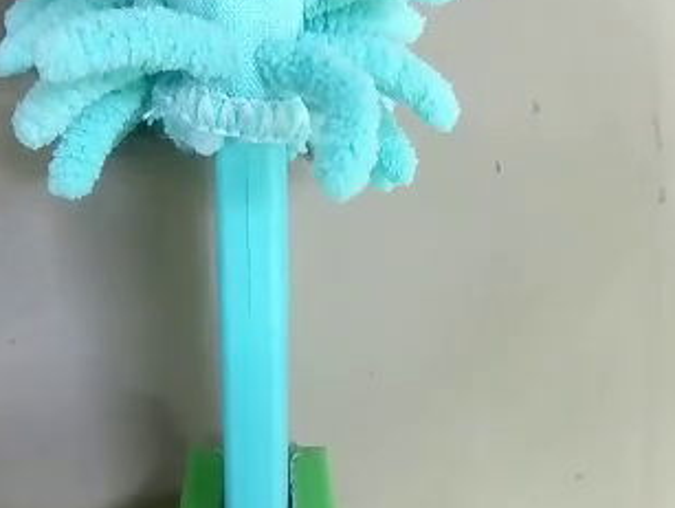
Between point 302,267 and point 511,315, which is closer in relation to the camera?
point 302,267

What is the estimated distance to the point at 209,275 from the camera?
15.0 centimetres

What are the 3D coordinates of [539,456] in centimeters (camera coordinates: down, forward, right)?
(5.6, 21.6, 5.8)

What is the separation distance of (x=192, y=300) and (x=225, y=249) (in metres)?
0.037

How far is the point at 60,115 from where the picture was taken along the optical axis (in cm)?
10.6

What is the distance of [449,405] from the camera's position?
192 millimetres

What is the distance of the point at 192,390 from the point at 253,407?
0.036 meters

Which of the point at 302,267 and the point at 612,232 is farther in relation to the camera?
the point at 612,232

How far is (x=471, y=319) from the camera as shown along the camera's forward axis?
19.9 centimetres

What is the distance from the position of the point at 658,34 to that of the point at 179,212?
21.0cm

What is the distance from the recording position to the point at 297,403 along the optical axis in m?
0.163

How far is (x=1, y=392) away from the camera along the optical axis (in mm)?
123

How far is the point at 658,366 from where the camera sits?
0.263 metres

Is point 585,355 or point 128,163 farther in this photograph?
point 585,355

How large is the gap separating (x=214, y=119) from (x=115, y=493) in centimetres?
7.2

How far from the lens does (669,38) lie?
280mm

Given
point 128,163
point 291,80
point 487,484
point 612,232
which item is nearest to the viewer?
point 291,80

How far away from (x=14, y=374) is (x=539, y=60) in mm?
168

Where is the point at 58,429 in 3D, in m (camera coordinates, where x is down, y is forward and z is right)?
(0.030, 0.129, -0.048)

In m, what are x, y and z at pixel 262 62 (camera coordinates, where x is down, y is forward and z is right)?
(-0.026, 0.107, -0.010)

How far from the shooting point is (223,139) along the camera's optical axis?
10.9 centimetres

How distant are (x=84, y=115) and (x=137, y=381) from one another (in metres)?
0.052

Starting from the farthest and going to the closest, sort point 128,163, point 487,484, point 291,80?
1. point 487,484
2. point 128,163
3. point 291,80
